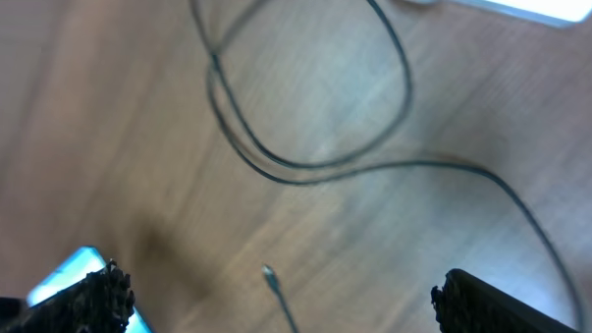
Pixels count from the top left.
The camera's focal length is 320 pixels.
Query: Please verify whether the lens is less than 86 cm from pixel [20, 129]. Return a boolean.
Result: True
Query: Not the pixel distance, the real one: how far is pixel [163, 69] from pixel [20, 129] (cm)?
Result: 27.9 cm.
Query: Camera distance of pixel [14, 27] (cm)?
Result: 37.4 cm.
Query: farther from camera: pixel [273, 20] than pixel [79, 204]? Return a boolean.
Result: False
